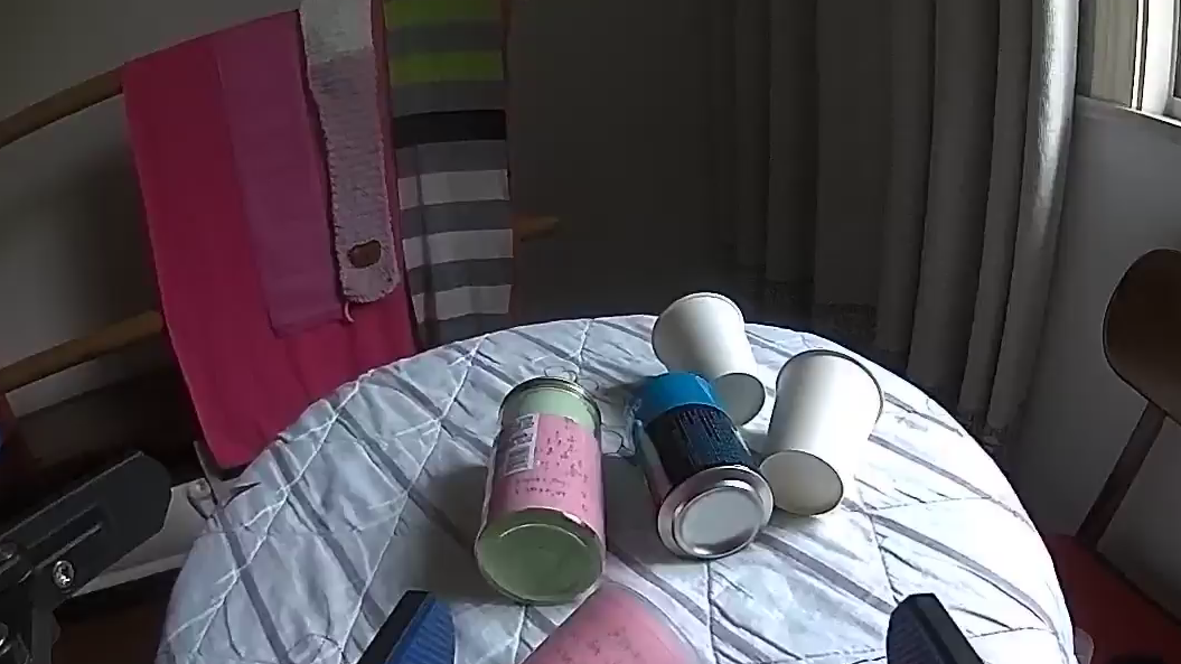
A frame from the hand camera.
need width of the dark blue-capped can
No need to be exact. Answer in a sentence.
From the image, the width of the dark blue-capped can is estimated at 6cm.
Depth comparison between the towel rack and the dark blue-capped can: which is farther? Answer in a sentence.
Measured from the camera, the farther of the towel rack and the dark blue-capped can is the towel rack.
